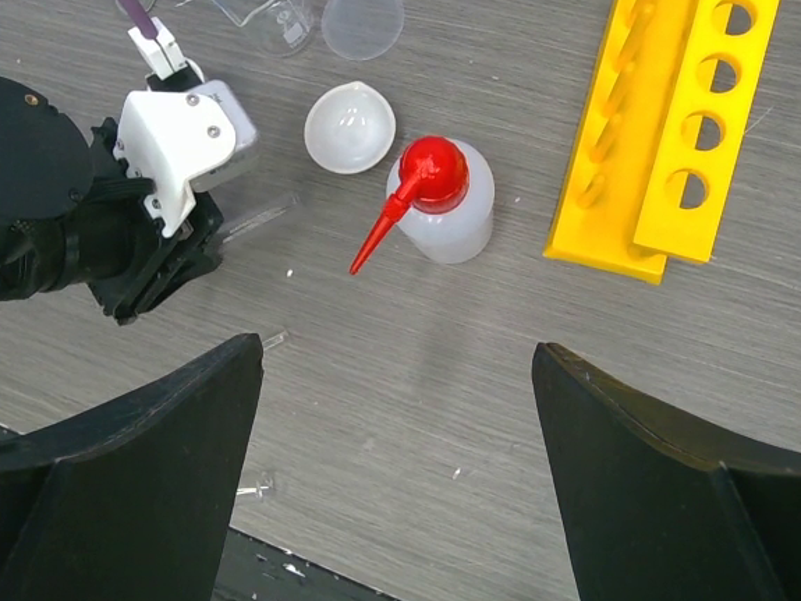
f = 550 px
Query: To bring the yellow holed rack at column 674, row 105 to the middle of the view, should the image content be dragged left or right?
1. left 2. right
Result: 1
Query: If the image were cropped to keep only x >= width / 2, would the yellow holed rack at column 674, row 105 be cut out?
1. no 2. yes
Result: 1
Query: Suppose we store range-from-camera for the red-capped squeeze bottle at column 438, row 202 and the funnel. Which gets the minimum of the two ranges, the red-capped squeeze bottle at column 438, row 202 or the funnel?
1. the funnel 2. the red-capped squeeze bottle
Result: 2
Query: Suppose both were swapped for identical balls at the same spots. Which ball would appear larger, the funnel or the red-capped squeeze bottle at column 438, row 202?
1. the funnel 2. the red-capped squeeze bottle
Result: 2
